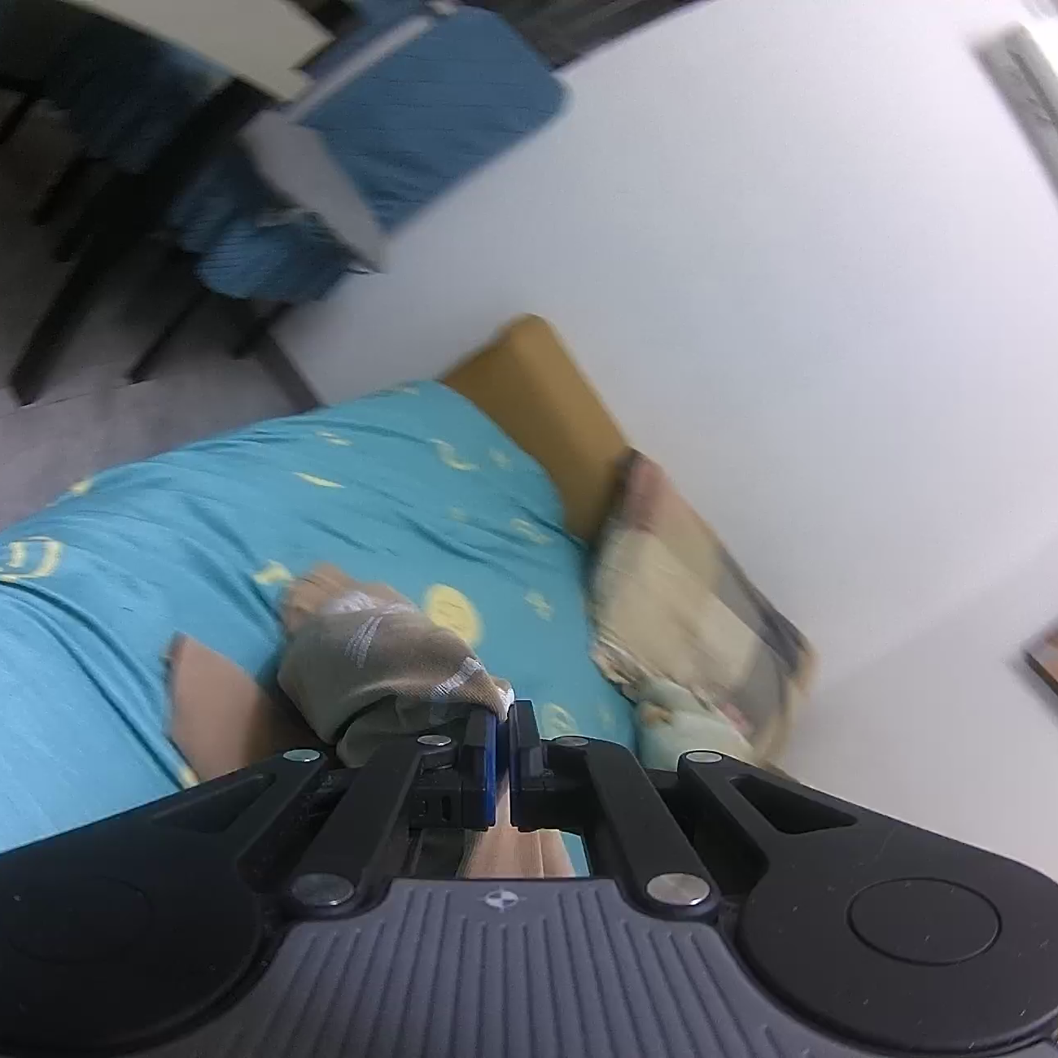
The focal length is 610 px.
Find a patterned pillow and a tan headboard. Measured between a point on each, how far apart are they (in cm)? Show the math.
Patterned pillow: pixel (692, 618), depth ≈ 102.3 cm
Tan headboard: pixel (545, 391), depth ≈ 107.3 cm
Gap across the image ≈ 48.2 cm
Depth gap = 107.3 - 102.3 = 5.0 cm
Distance = sqrt(gap across the image^2 + depth gap^2) = sqrt(48.2^2 + 5.0^2) = 48.5 cm
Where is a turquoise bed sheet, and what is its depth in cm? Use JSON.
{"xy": [10, 692], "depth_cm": 19.6}
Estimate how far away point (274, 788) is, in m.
0.081
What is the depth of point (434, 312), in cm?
117.9
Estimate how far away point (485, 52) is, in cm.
91.4
